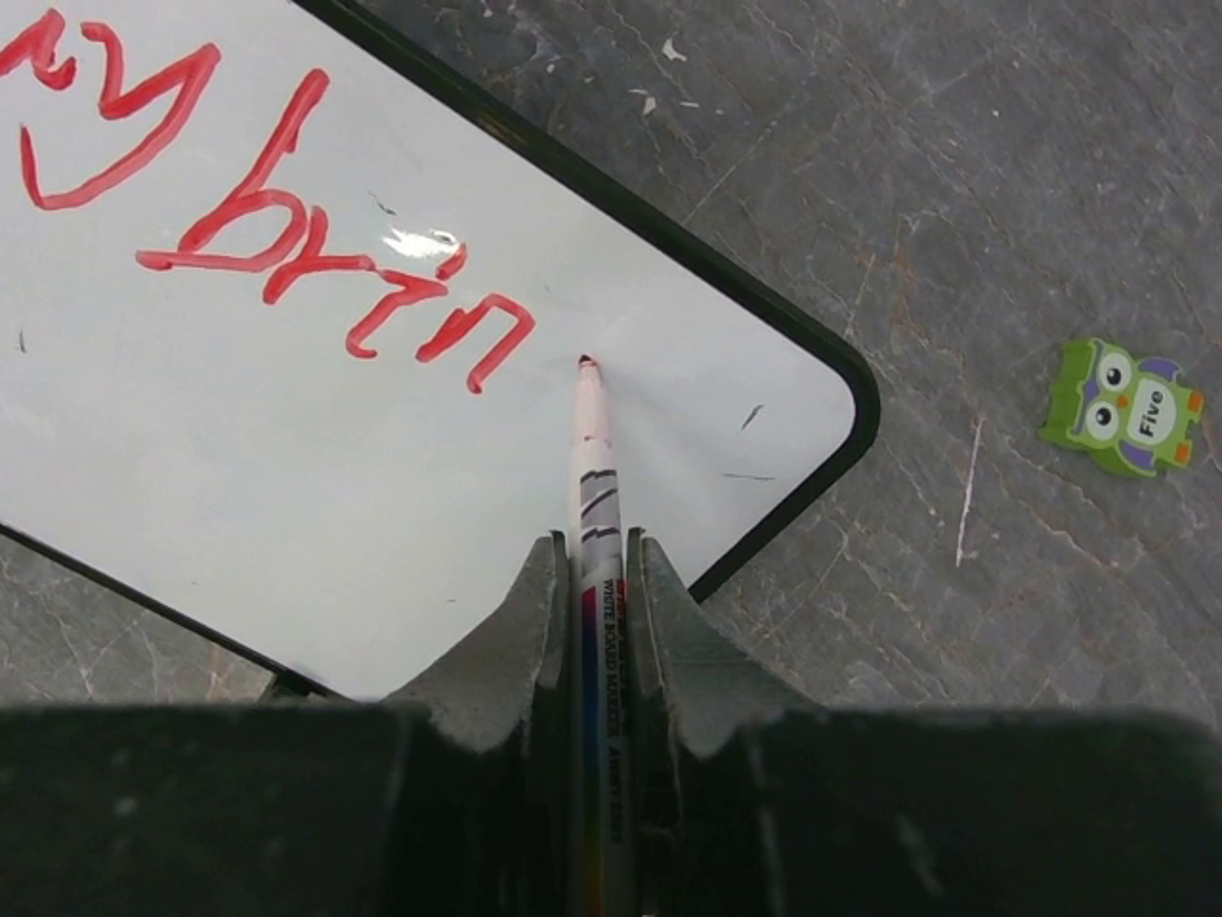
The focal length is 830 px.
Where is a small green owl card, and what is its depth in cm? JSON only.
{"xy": [1125, 411], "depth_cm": 37.1}
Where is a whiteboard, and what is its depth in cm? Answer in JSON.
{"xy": [281, 478], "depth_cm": 23.0}
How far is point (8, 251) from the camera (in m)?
0.20
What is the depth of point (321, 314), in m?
0.20
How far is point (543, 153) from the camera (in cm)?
16.5
